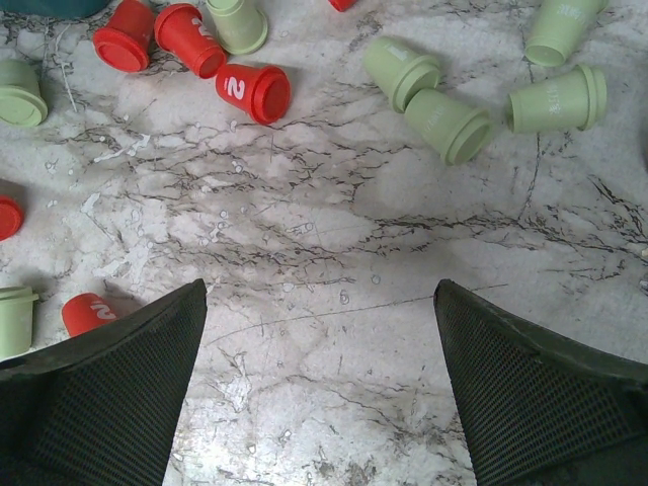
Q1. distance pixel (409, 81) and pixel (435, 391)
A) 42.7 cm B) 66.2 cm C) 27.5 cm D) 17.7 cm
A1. D

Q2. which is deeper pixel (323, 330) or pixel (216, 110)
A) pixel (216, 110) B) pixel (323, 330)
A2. A

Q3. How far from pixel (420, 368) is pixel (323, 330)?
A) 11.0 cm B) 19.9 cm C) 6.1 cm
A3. C

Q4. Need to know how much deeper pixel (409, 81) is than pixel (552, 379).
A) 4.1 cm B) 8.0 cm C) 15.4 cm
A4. C

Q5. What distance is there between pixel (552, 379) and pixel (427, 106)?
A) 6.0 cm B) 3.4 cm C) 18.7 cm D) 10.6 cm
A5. C

